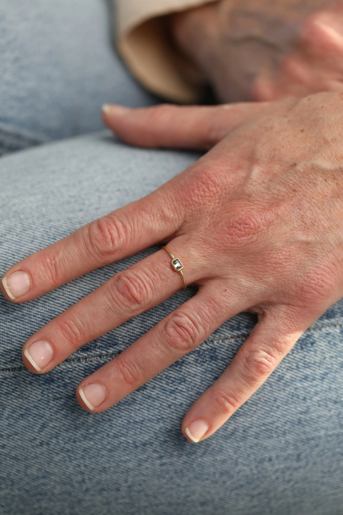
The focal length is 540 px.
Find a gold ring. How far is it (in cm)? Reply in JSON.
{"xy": [177, 265], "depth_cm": 21.5}
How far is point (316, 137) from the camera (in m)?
0.227
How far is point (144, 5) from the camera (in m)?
0.308
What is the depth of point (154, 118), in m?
0.268
